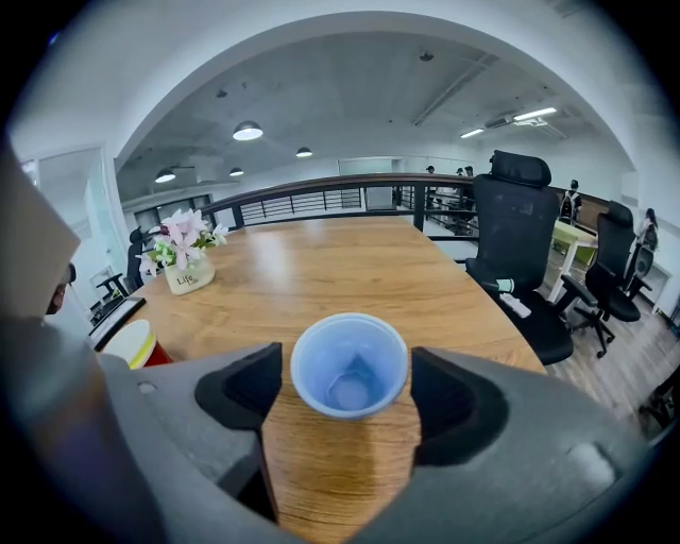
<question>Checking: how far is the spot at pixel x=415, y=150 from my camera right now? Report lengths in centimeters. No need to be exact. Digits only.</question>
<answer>448</answer>
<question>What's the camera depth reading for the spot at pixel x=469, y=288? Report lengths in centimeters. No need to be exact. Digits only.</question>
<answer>26</answer>
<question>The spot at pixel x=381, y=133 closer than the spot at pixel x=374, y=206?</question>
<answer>yes</answer>
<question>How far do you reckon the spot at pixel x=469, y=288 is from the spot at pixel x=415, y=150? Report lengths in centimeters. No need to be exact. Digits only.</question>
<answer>627</answer>
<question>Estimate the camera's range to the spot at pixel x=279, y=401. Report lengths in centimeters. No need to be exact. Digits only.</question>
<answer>13</answer>
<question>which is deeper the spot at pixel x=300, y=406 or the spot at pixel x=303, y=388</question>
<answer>spot at pixel x=300, y=406</answer>
